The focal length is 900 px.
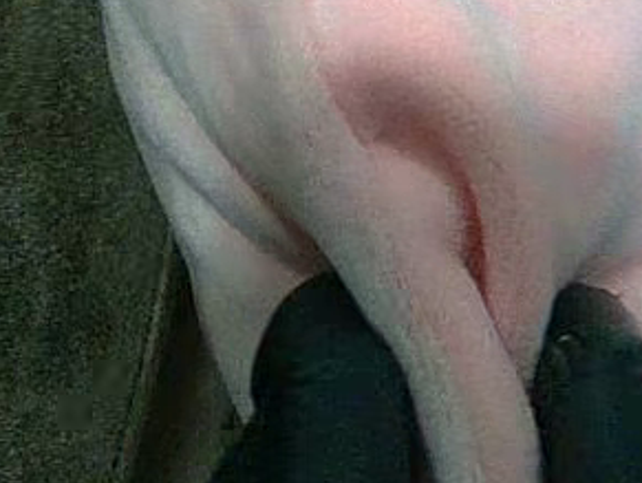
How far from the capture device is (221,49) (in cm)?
8.3

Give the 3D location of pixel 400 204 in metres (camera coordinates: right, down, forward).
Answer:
(0.006, -0.003, 0.071)

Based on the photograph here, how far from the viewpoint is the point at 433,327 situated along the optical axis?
69mm

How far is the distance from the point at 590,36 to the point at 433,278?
0.026 metres

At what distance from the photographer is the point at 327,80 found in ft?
0.234

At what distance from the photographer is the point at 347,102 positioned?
0.071m

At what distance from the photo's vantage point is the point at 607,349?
6.8 cm

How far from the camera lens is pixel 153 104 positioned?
107 mm

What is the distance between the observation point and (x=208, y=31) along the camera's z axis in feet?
0.278

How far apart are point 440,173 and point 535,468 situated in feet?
0.079

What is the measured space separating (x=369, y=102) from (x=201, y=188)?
1.34 inches

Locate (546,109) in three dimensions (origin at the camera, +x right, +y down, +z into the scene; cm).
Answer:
(1.8, -1.1, 7.2)

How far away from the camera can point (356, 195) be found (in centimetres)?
7.1

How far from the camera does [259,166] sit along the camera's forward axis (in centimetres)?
8.3

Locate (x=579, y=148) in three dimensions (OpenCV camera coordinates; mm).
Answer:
(22, -8, 75)
